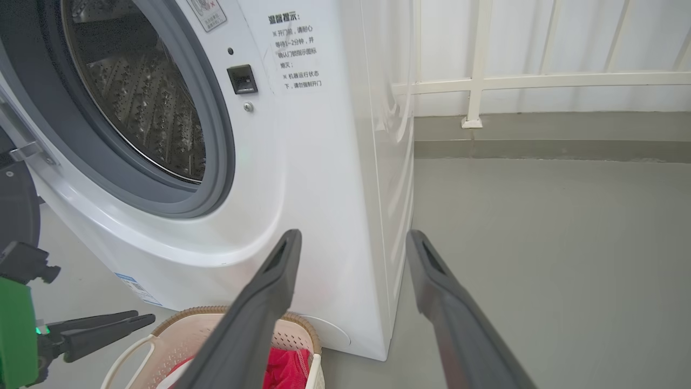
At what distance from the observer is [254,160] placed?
0.861 ft

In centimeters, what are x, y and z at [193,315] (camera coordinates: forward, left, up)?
(42.5, 23.9, -19.3)

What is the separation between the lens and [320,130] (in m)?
0.20

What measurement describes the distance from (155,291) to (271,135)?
49.7 cm

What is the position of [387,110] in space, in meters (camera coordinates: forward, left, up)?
(0.288, -0.050, 0.093)

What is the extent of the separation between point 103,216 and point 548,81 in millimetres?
1180

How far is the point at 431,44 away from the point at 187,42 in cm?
93.9

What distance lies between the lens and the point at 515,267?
549 millimetres

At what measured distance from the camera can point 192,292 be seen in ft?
1.51

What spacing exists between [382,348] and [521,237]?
0.45 m

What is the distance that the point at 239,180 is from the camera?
287 millimetres

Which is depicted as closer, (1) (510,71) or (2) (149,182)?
(2) (149,182)

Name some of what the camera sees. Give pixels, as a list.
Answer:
- washing machine door (13,211)

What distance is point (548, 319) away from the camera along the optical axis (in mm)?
449

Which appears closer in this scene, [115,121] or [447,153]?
[115,121]

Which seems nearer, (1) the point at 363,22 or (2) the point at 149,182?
(1) the point at 363,22

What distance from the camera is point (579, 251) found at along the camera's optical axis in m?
0.55

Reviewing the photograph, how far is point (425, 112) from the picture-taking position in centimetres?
105.8
